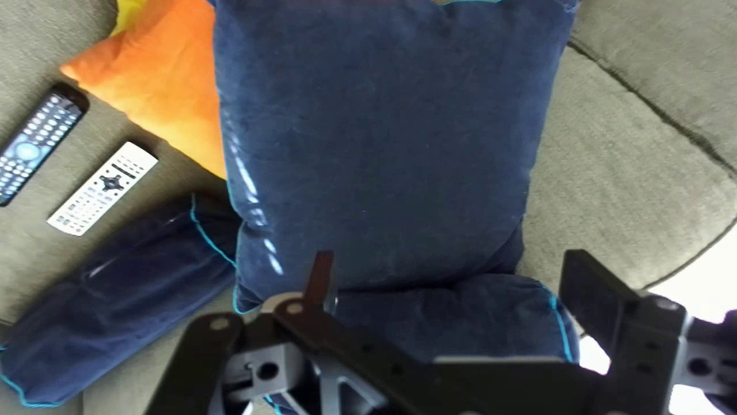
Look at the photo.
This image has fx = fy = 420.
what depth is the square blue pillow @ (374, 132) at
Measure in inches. 16.7 in.
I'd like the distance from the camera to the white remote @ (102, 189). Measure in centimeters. 66.6 cm.
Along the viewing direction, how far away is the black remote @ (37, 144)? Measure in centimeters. 58.3 cm.
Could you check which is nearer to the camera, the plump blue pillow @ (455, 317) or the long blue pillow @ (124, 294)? The plump blue pillow.
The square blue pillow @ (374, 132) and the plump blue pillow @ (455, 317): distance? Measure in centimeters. 24.7 cm.
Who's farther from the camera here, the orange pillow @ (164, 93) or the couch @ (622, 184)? The couch.
